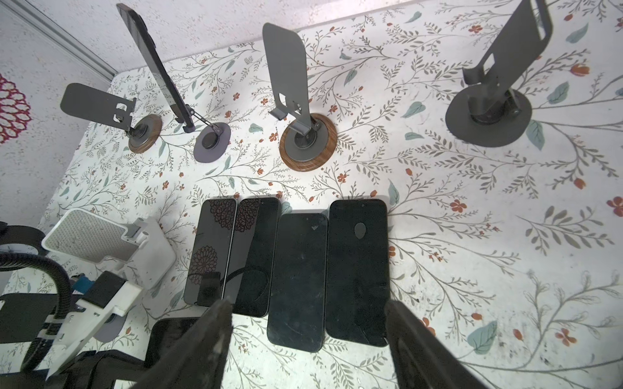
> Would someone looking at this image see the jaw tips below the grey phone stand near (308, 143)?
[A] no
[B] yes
B
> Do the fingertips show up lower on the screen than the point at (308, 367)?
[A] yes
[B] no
B
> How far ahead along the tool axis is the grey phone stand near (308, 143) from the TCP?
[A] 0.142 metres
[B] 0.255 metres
B
